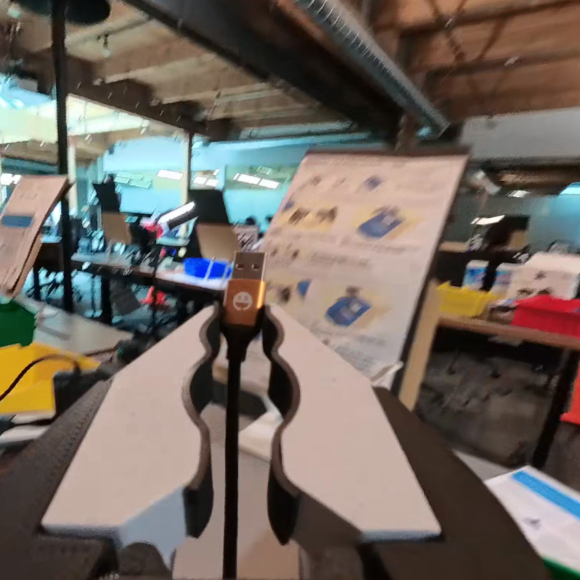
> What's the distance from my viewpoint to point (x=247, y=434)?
Approximately 70.5 cm.
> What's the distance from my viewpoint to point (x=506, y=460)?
Approximately 212.7 cm.
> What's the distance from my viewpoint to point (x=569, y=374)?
Approximately 186.1 cm.
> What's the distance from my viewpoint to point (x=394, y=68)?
Approximately 461.4 cm.
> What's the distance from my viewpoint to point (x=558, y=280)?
Approximately 202.1 cm.
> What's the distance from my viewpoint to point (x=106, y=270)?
Approximately 306.5 cm.
